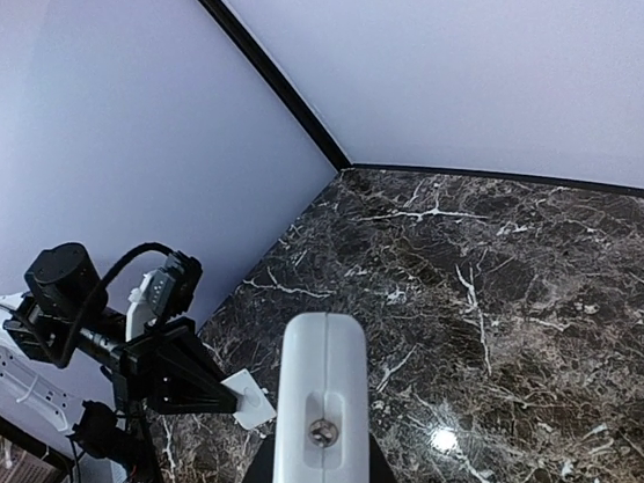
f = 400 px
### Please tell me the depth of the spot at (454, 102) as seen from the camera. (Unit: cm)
It's roughly 55.8 cm from the lens.

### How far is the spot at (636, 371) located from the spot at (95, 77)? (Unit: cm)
The distance is about 94.0 cm.

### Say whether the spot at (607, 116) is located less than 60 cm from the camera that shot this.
yes

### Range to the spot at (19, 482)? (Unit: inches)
I'd estimate 26.3 in.

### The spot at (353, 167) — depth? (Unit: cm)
The depth is 95.1 cm.

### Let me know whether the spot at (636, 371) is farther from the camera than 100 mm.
yes

